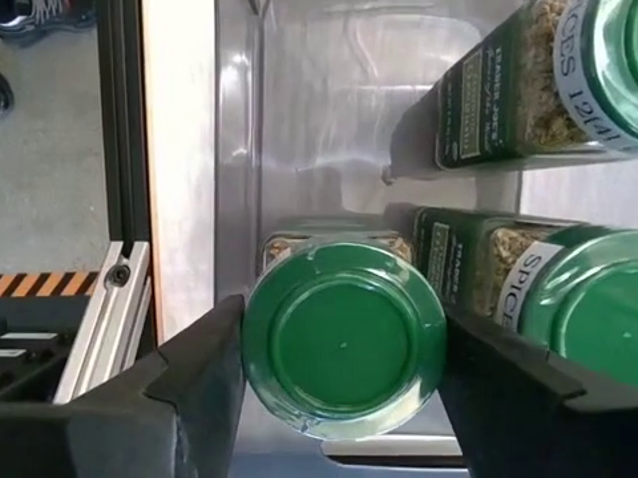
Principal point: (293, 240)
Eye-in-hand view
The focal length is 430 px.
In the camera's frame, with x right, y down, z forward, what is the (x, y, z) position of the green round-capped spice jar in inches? (0.4, 0.8, 3.4)
